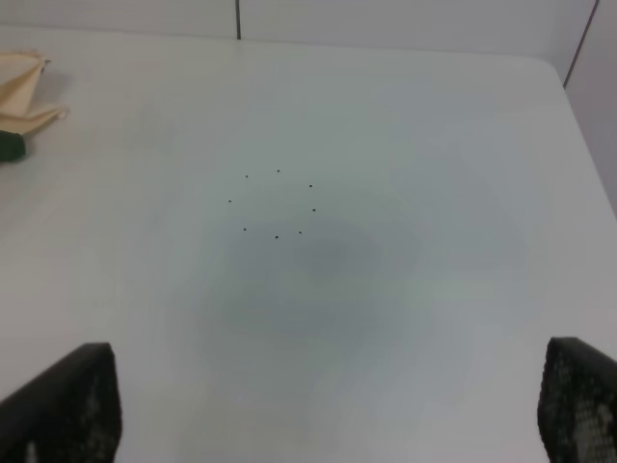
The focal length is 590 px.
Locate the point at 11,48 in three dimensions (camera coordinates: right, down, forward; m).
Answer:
(-0.325, -0.199, 0.643)

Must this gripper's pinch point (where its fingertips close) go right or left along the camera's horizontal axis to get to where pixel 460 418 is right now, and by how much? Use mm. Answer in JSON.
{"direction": "right", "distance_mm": 91}

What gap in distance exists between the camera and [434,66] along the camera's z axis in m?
0.64

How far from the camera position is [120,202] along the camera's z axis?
494 mm

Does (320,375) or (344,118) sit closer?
(320,375)

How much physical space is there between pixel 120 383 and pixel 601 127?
23.42 inches

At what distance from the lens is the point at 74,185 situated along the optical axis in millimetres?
506

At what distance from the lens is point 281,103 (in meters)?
0.59

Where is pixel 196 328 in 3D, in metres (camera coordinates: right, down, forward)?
(-0.079, 0.067, 0.408)

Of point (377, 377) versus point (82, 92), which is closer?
point (377, 377)

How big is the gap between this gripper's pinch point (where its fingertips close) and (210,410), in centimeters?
26.9

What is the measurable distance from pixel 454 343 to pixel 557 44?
1.333 ft

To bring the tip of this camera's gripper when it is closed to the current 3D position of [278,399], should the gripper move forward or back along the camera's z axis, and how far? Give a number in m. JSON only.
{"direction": "forward", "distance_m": 0.253}

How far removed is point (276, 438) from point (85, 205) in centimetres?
25.8

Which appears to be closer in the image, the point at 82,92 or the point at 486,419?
the point at 486,419

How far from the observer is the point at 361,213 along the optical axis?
1.605 feet

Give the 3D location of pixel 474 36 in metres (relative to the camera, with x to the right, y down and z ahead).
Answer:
(0.179, -0.214, 0.646)

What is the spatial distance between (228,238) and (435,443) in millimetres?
217

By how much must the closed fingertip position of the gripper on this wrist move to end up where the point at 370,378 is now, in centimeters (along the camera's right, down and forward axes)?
(3.7, 6.6, 26.5)

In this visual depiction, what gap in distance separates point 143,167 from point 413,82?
0.950 ft

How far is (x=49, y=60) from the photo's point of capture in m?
0.63

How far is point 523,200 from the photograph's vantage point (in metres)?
0.51

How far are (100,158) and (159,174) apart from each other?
0.190 feet

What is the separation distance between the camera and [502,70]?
2.075 feet

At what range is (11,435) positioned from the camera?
3.27 inches
